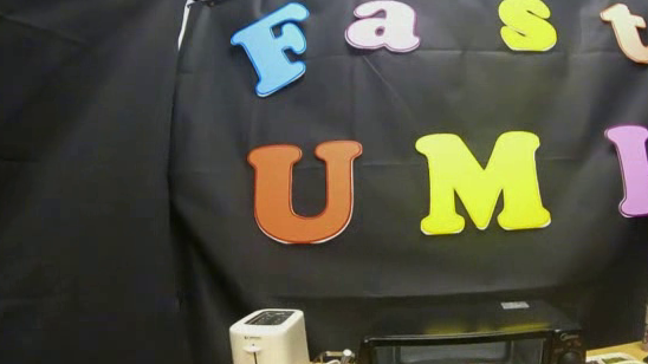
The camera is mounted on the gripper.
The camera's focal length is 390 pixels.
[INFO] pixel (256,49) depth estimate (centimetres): 110
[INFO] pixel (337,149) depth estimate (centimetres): 97
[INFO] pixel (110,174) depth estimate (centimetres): 91
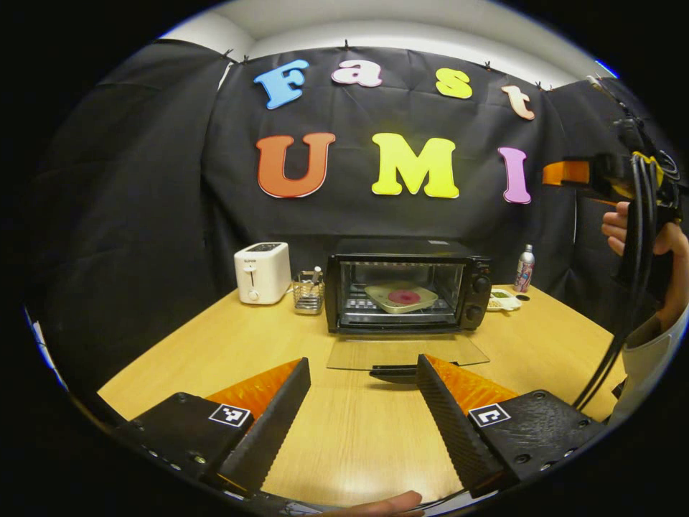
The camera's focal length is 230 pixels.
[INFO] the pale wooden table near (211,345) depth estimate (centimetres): 39
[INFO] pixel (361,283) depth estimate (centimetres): 59
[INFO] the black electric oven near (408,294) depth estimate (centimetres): 51
